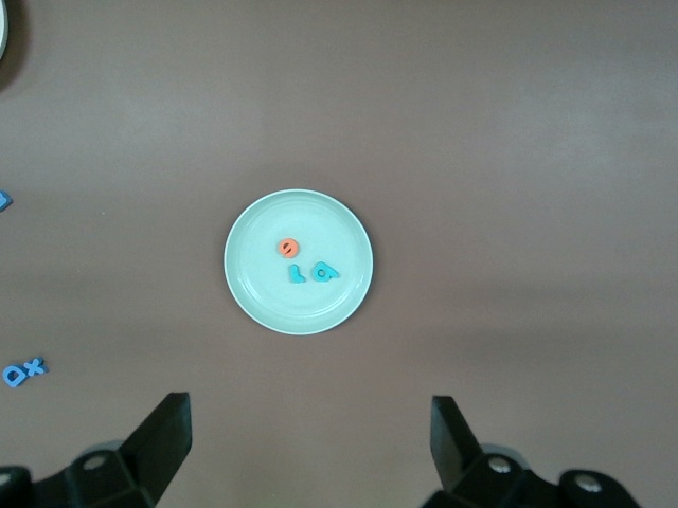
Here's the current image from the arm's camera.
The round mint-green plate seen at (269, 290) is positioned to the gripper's left.
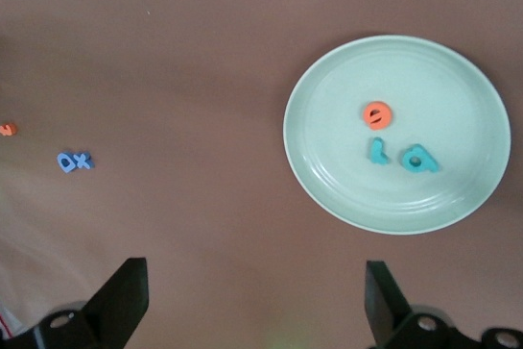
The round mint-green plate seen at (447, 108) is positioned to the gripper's right.
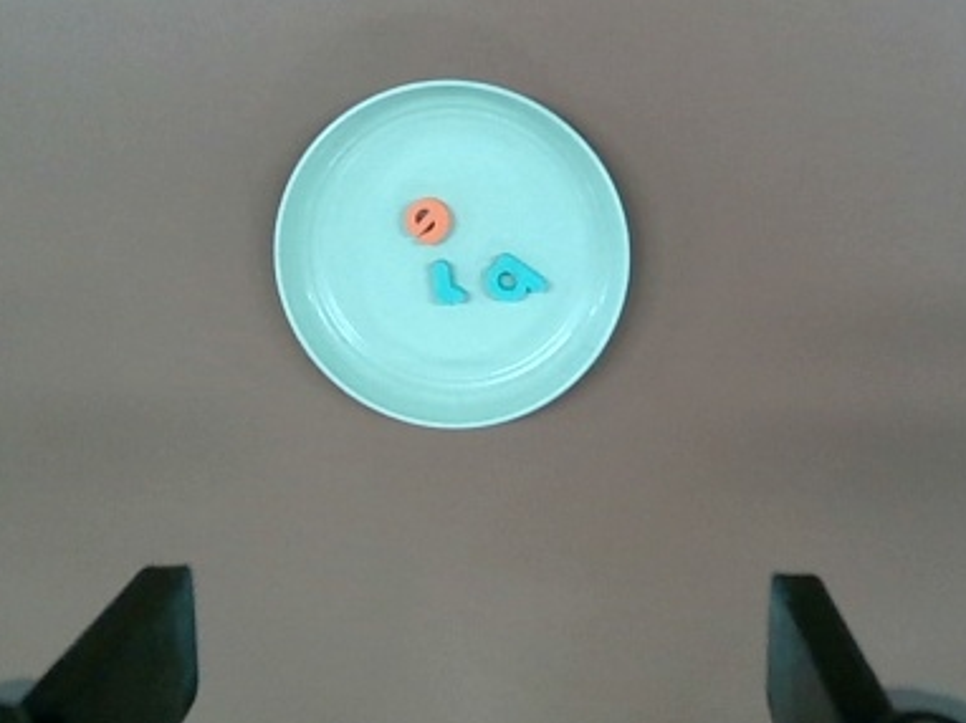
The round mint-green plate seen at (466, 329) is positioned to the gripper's left.
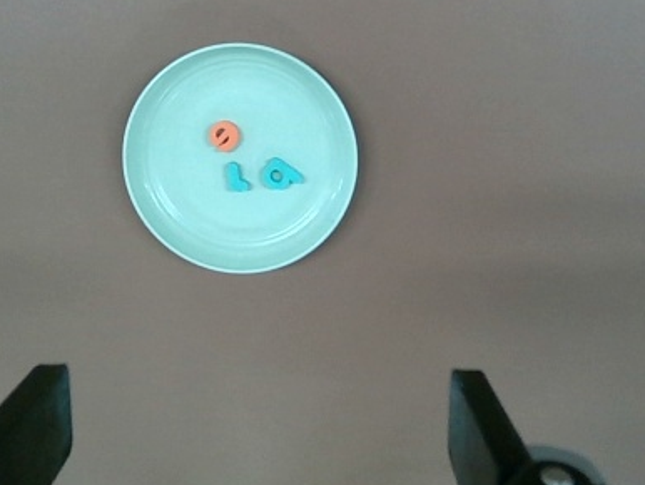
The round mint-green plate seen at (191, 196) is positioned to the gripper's left.
